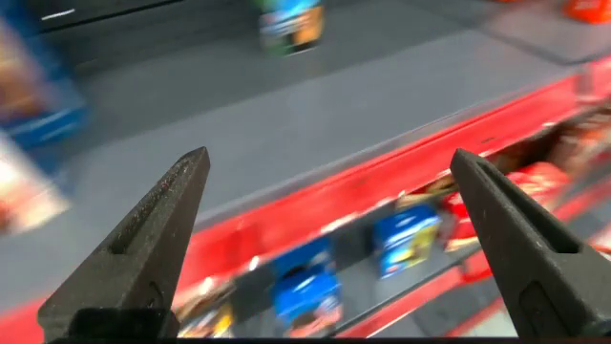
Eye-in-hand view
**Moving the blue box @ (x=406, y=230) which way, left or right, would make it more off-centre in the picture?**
right

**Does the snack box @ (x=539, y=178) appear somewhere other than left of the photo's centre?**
yes

